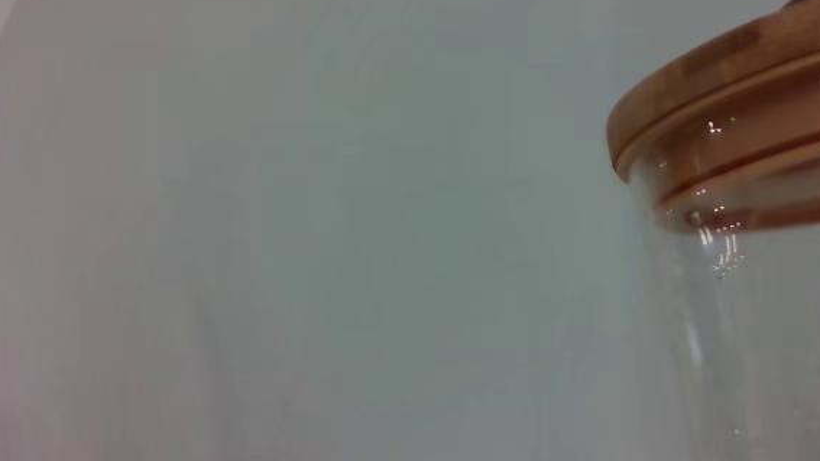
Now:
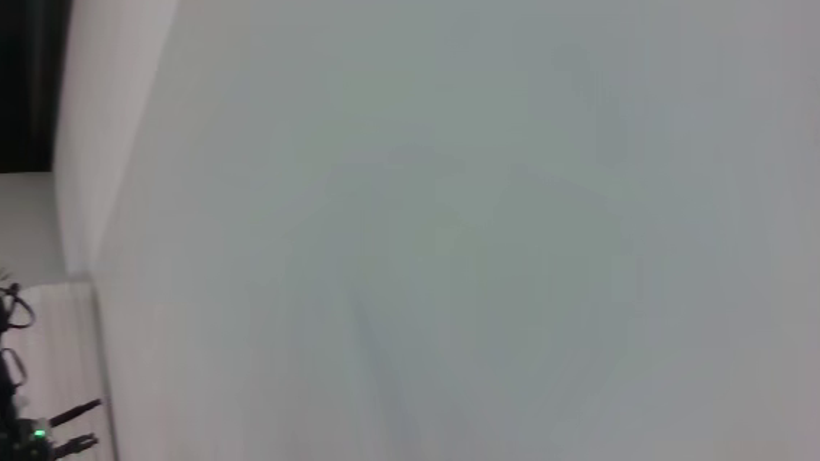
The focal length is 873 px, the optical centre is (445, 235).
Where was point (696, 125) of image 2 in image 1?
[520, 144]
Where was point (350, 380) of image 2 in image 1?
[173, 373]
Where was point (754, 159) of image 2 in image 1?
[568, 184]
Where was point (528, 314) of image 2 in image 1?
[352, 317]
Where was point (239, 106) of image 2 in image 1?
[82, 75]
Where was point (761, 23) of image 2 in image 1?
[585, 53]
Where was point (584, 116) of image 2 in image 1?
[420, 124]
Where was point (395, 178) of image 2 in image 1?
[235, 168]
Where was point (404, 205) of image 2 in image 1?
[241, 197]
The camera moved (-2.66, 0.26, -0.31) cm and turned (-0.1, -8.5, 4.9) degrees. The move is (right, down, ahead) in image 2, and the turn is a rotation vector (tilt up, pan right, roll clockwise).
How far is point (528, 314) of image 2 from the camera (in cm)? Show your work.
In image 1: (352, 317)
Lens distortion: small
With the camera's turn undone = (352, 317) rotated by (0.1, 8.5, -4.9) degrees = (489, 317)
Parallax in x = 489 - 528 = -39 px
Pixels from centre = 489 - 445 = 44 px
Depth = (focal length * move right - pixels from centre * move ahead) / parallax = (873 * (-2.66) - 44 * (-0.31)) / (-39) = (-2322.18 - (-13.64)) / (-39) = -2308.54 / (-39) = 59.2 cm
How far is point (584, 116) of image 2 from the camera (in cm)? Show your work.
In image 1: (420, 124)
Lens distortion: small
With the camera's turn undone = (420, 124) rotated by (0.1, 8.5, -4.9) degrees = (540, 119)
Parallax in x = 540 - 584 = -44 px
Pixels from centre = 540 - 445 = 95 px
Depth = (focal length * move right - pixels from centre * move ahead) / parallax = (873 * (-2.66) - 95 * (-0.31)) / (-44) = (-2322.18 - (-29.45)) / (-44) = -2292.73 / (-44) = 52.1 cm
